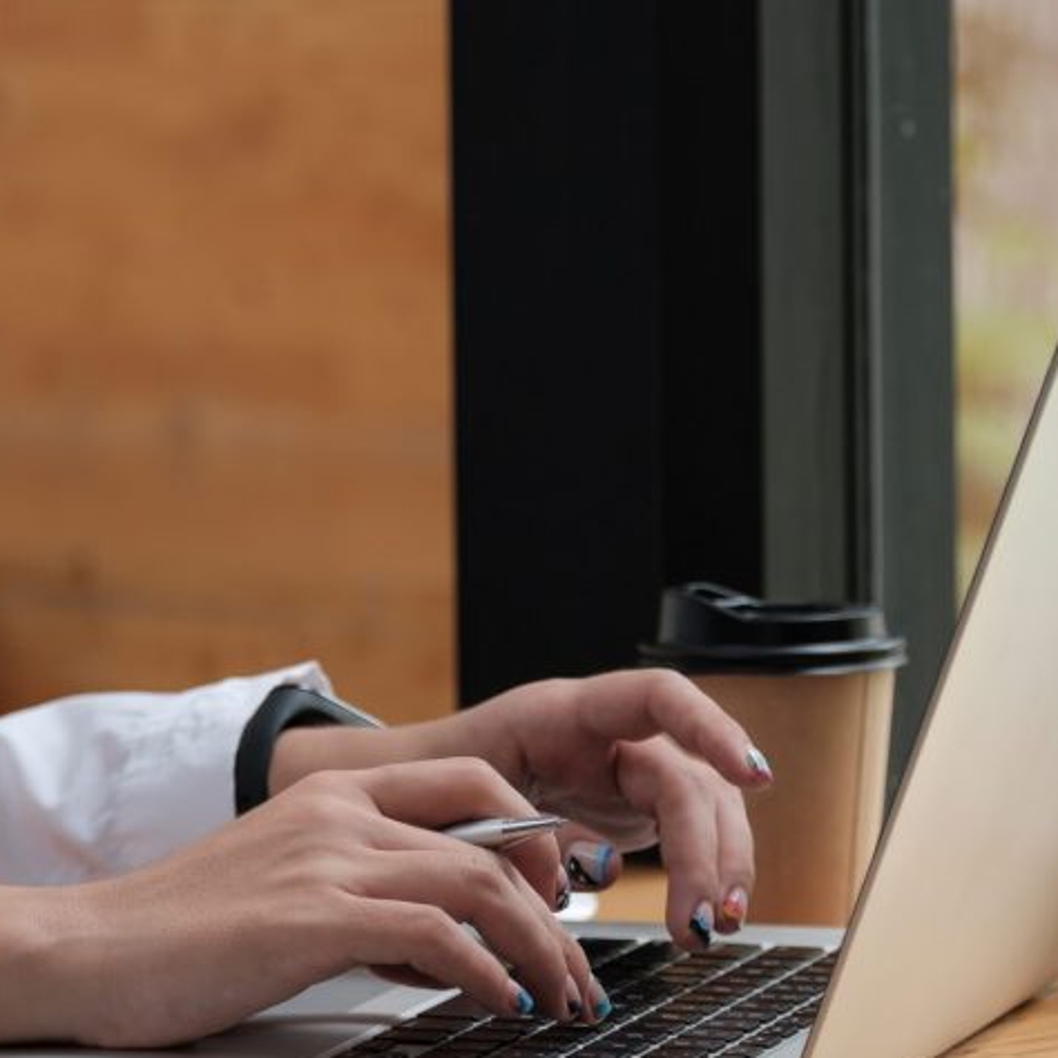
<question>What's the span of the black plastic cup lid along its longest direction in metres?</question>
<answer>0.09 metres</answer>
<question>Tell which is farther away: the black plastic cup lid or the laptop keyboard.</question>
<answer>the black plastic cup lid</answer>
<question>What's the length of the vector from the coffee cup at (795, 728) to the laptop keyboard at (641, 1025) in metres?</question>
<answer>0.29 metres</answer>
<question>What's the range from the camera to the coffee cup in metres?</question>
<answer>1.53 metres</answer>
